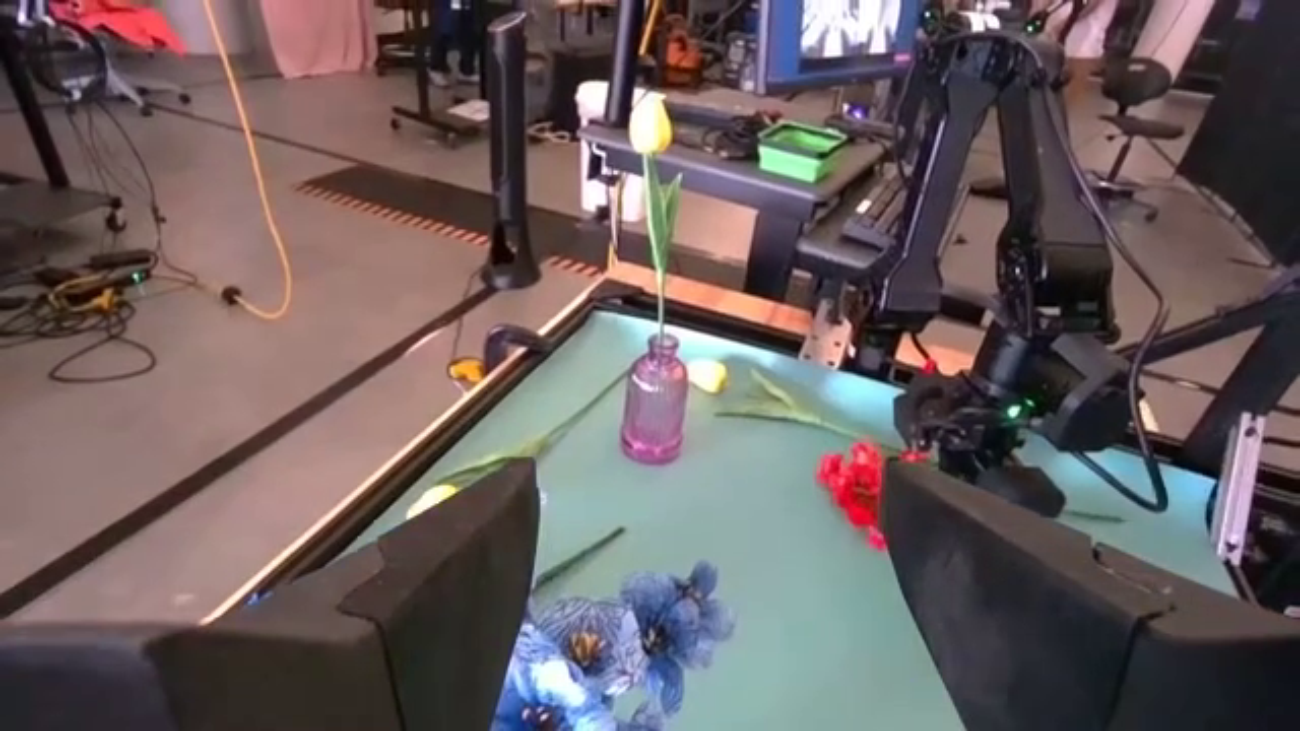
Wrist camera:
Question: Verify: width of the vase > 10 cm?
A: No B: Yes
Answer: A: No

Question: Need the vase's length.
A: 19.1 cm B: 27.6 cm C: 13.2 cm
Answer: C: 13.2 cm

Question: How far is the yellow tulip near (x=646, y=124) away from the vase near (x=657, y=376)?
A: 22.4 cm B: 55.9 cm C: 35.4 cm D: 88.3 cm
Answer: A: 22.4 cm

